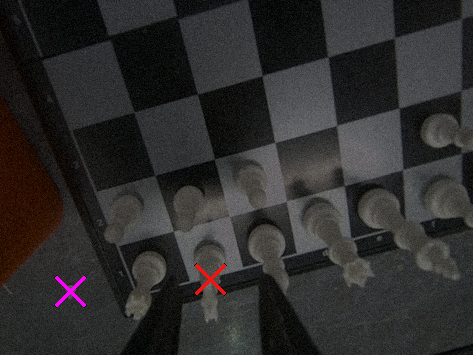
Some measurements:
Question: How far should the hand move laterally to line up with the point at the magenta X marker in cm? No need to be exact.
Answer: left by 10 centimeters

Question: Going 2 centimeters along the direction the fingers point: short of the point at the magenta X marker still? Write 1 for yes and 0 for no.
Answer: 1

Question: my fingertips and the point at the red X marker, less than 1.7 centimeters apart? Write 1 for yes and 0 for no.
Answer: 0

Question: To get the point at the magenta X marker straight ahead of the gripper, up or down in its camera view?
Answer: down

